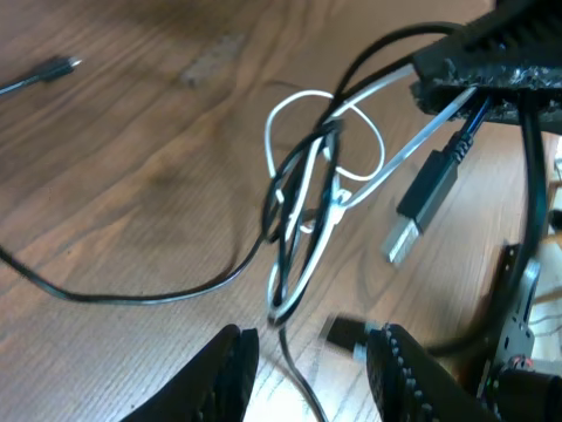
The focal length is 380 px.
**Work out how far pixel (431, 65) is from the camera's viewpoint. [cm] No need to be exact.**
Its depth is about 12 cm.

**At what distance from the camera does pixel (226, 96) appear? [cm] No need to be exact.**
About 33 cm from the camera.

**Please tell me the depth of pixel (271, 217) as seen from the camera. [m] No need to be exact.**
Roughly 0.33 m.

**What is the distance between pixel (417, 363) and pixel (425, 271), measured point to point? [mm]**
About 380 mm, straight-line.

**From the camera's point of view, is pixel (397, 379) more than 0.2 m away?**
No

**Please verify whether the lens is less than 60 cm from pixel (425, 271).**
Yes

